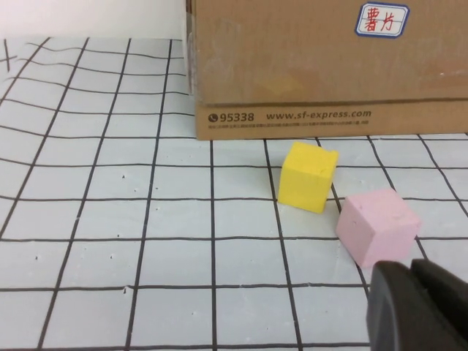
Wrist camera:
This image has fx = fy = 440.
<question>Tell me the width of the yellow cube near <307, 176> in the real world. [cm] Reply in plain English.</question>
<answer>The yellow cube near <307, 176> measures 3.5 centimetres across.</answer>
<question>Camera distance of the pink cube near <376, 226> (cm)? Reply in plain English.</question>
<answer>The pink cube near <376, 226> has a depth from the camera of 27.0 centimetres.</answer>
